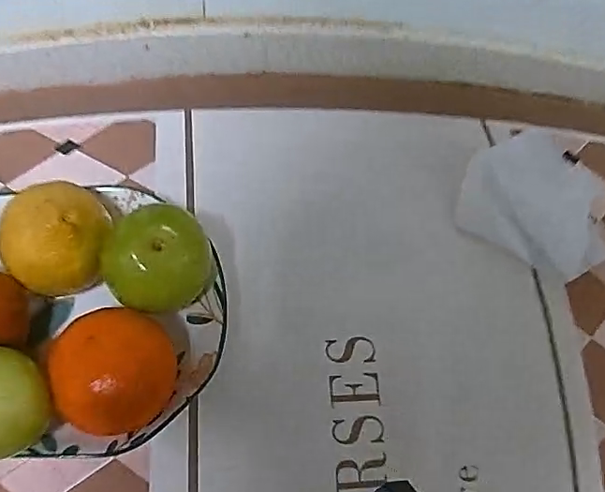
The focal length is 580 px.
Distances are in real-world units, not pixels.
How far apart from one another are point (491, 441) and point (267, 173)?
0.217 m

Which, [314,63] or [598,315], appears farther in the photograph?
[314,63]

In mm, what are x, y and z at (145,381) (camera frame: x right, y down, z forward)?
(-69, 60, 245)

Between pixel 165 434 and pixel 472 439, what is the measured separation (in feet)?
0.566

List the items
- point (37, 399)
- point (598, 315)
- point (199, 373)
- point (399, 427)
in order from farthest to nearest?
point (598, 315) → point (399, 427) → point (199, 373) → point (37, 399)

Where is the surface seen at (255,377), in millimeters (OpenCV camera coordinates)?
(-25, 71, 308)

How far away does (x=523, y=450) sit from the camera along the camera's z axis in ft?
1.014

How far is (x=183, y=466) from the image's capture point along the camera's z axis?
277 mm

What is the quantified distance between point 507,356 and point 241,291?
168 millimetres

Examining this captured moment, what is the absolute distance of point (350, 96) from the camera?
431mm

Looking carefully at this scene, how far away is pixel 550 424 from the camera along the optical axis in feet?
1.050

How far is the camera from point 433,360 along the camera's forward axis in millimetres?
329

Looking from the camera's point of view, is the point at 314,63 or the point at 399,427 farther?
the point at 314,63

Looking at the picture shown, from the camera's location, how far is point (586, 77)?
0.460 m

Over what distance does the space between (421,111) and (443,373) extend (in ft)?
0.675

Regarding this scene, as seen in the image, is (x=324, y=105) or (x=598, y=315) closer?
(x=598, y=315)

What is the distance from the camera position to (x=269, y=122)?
0.406 metres

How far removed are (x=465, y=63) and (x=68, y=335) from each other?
364 millimetres

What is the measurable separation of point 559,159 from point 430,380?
8.76 inches

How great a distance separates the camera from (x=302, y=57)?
42.2 centimetres

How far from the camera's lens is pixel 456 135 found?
1.402 ft

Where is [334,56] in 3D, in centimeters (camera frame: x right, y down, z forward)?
(3.0, -14.3, 42.6)

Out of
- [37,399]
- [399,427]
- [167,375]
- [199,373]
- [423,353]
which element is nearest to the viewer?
[37,399]
